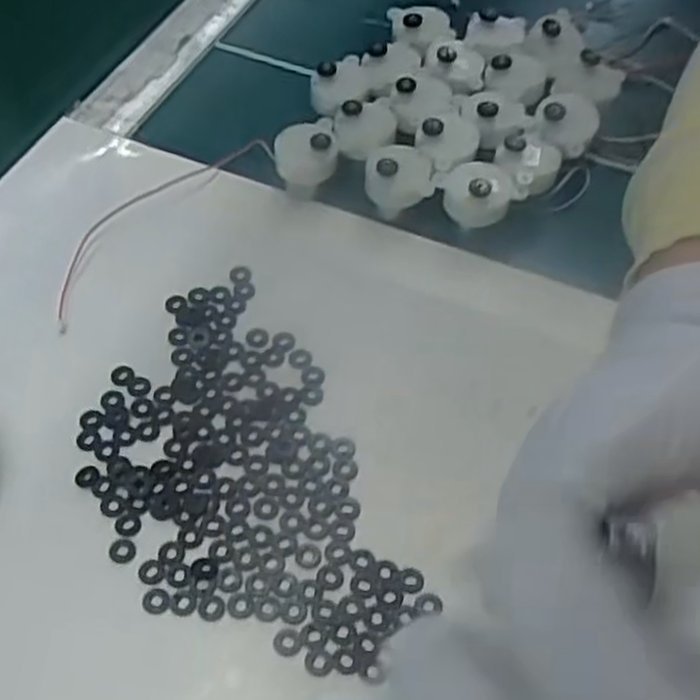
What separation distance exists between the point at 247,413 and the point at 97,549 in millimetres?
88

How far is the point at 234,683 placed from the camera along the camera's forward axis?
257 mm

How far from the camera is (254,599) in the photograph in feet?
0.91

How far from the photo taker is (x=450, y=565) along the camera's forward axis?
291mm

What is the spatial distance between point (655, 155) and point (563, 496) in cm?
17.4

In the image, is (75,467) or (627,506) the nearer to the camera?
(627,506)

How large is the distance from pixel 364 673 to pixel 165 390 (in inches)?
6.00

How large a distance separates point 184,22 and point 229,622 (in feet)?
1.25

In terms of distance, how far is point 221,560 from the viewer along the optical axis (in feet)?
0.94

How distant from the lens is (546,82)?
44.3cm

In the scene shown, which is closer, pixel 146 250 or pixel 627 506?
pixel 627 506

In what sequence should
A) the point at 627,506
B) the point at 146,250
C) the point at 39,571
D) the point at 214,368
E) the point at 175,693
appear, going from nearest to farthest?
the point at 627,506 → the point at 175,693 → the point at 39,571 → the point at 214,368 → the point at 146,250

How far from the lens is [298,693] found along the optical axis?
25.6 centimetres

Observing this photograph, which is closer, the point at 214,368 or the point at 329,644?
the point at 329,644

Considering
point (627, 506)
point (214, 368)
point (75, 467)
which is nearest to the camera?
point (627, 506)

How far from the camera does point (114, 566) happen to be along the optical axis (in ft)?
0.92

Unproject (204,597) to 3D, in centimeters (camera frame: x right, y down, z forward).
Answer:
(-5.7, 9.7, 27.7)

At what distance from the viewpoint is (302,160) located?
1.322ft

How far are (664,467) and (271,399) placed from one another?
0.18m

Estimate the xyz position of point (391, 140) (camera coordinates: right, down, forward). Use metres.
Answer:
(0.019, -0.104, 0.424)

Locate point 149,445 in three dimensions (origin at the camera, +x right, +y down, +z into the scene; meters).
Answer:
(-0.088, 0.043, 0.318)

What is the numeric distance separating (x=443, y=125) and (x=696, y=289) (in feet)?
0.66

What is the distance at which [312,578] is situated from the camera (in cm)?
28.5
